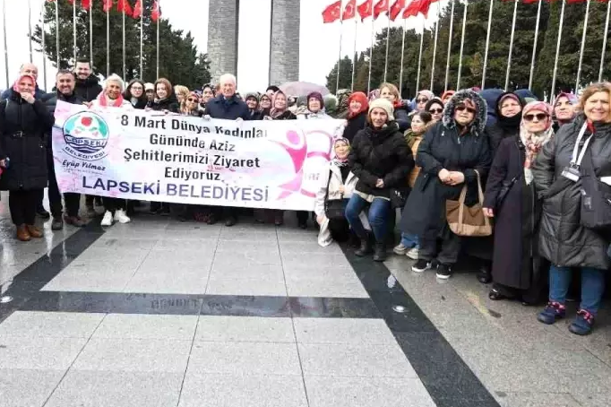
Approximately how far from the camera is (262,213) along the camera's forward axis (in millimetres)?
7022

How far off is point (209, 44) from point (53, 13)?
14.2 meters

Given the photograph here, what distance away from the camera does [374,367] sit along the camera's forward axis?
3169 mm

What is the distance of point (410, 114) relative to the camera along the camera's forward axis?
6.04 meters

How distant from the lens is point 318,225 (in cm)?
667

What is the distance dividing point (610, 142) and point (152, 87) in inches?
223

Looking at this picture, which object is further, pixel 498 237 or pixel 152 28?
pixel 152 28

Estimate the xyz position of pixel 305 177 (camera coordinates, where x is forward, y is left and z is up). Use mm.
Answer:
(6269, 30, 335)

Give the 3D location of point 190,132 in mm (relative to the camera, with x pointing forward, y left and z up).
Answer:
(6140, 1466, 907)

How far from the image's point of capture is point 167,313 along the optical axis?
3.73 metres

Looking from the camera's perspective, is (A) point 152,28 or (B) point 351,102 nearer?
(B) point 351,102

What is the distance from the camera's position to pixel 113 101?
621 centimetres

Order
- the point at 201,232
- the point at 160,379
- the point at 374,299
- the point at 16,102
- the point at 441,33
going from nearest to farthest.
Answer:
the point at 160,379, the point at 374,299, the point at 16,102, the point at 201,232, the point at 441,33

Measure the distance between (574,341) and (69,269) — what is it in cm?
416

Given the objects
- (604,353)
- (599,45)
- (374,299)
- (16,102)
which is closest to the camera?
(604,353)

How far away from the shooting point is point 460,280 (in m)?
4.96

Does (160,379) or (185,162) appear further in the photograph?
(185,162)

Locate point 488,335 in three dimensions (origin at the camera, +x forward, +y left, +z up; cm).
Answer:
(377, -126, -91)

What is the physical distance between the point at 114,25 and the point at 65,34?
3.29 meters

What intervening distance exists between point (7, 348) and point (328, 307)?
2.29m

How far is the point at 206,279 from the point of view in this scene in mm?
4514

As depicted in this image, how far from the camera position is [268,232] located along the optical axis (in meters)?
6.33

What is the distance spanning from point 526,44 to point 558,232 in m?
43.1
